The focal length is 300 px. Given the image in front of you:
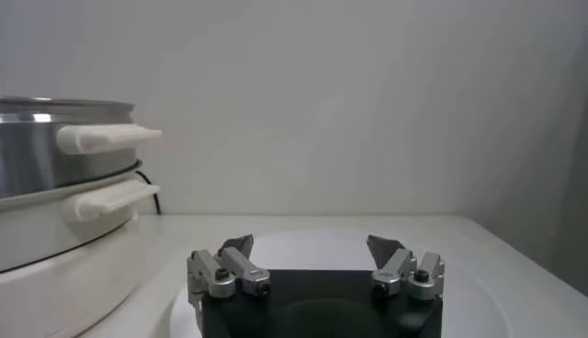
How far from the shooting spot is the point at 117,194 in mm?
291

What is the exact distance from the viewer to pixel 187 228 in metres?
0.566

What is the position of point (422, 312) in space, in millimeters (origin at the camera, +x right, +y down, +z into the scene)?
(55, 63, 131)

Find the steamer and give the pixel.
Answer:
(55, 139)

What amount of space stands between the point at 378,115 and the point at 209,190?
37.6cm

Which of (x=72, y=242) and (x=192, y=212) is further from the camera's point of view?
(x=192, y=212)

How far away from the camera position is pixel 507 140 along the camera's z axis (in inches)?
22.88

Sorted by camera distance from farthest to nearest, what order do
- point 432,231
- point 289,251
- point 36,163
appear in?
point 432,231 > point 289,251 > point 36,163

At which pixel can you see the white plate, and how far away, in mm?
(473, 288), 321 mm

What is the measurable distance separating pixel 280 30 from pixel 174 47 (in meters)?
0.210

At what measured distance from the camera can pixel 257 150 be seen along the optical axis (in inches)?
24.00

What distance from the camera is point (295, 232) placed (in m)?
0.460

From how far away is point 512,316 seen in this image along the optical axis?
0.309 m

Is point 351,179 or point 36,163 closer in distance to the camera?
point 36,163

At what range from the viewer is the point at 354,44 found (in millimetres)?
560

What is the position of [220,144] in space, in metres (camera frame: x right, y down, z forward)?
(-0.157, -0.052, 0.612)

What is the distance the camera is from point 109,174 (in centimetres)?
30.4

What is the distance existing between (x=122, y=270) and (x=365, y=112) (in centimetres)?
46.9

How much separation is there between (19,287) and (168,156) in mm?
405
